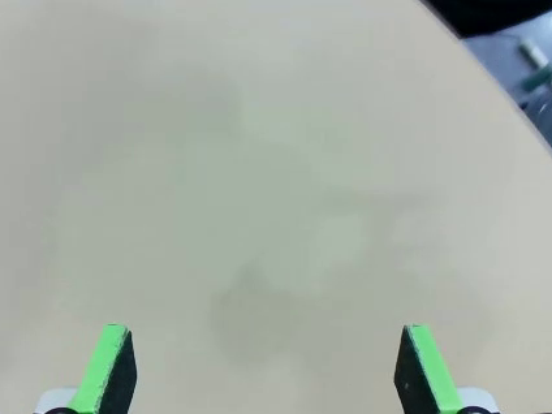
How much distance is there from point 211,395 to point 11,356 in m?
0.132

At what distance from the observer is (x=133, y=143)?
0.297 m

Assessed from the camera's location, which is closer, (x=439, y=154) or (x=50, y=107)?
(x=50, y=107)

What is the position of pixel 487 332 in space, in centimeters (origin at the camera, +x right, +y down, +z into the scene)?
(17.0, 9.9, 34.4)

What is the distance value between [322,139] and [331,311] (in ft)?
0.393

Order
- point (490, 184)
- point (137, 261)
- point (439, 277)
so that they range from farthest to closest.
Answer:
point (490, 184) → point (439, 277) → point (137, 261)

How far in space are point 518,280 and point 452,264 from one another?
0.242 ft

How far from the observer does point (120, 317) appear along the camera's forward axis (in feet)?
0.912

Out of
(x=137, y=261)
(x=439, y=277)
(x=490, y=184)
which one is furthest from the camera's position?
(x=490, y=184)

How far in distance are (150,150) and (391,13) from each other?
232mm

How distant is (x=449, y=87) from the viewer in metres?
0.373

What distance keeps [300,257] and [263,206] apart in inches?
1.64

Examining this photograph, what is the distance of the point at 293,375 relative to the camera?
30.0cm

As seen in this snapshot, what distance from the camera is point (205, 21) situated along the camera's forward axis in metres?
0.324

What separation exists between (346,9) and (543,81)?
1.492 metres

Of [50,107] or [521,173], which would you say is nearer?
[50,107]

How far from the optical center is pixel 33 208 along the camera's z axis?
0.274 m

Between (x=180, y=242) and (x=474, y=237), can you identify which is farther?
(x=474, y=237)

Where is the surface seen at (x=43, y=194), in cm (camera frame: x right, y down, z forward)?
(-14.8, -0.8, 27.7)

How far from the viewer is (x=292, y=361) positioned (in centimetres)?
30.1

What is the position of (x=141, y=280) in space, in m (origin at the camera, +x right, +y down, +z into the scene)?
(-0.084, 0.046, 0.285)

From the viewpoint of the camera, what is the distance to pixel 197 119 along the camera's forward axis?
31.1 centimetres

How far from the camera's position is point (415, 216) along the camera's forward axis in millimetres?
342
